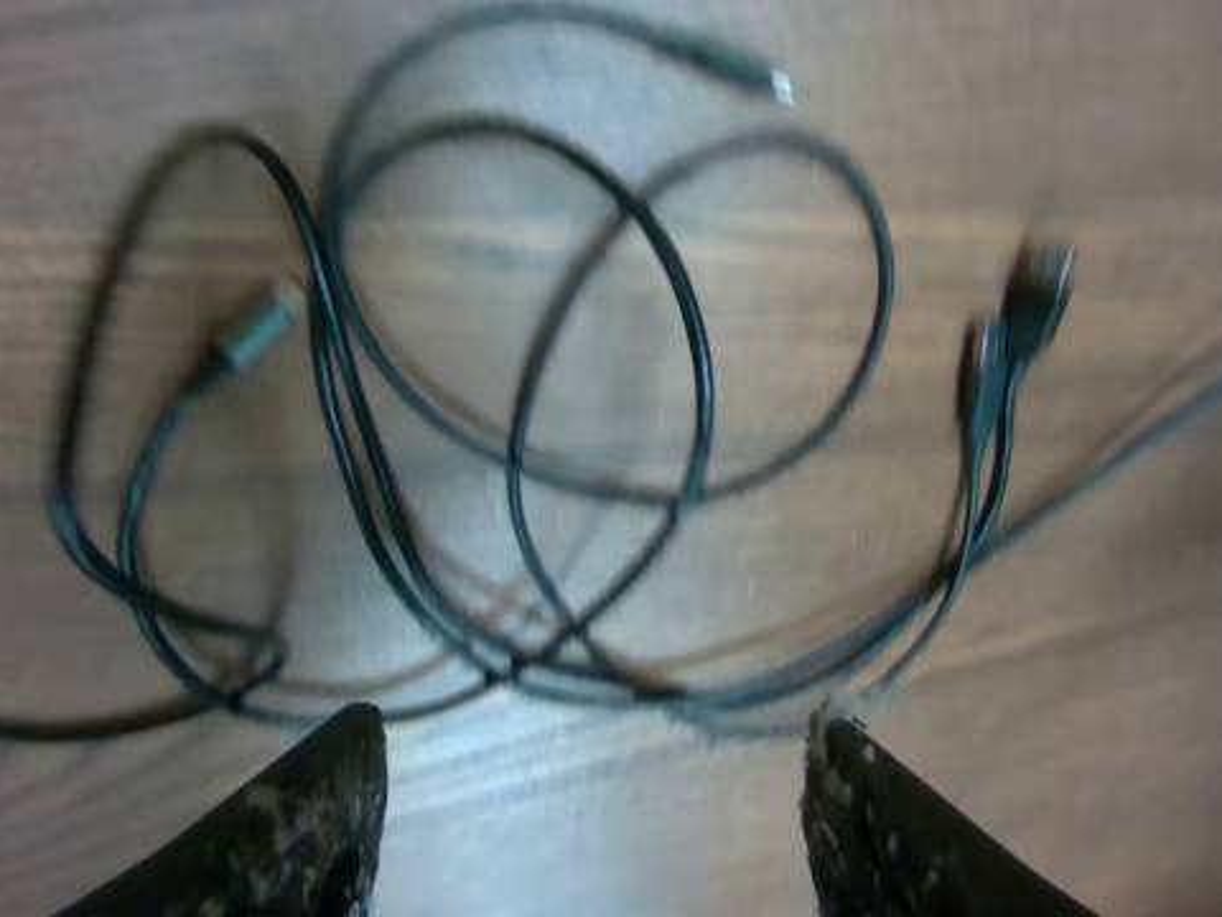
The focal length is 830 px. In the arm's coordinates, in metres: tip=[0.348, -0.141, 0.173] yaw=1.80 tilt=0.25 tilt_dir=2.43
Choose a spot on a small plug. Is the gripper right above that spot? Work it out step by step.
Small plug: at (268, 319)
Going straight down, the gripper lands at: (489, 395)
Error right in the image ≈ -0.065 m
Error up in the image ≈ 0.025 m
Image right, in the arm's axes = (cos(yaw), sin(yaw)) = (cos(1.80), sin(1.80)) = (-0.227, 0.974)
Image up, in the arm's axes = (-sin(yaw), cos(yaw)) = (-0.974, -0.227)
Move = error right · image right + error up · image up = -0.065 · (-0.227, 0.974) + 0.025 · (-0.974, -0.227) = (-0.010, -0.069) m
Goal = tip + move = (0.348, -0.141) + (-0.010, -0.069) = (0.338, -0.210) m
Distance to move = √((-0.010)² + (-0.069)²) = 0.070 m
Lined up (within 0.02 m)? 0.070 ≥ 0.02, so no
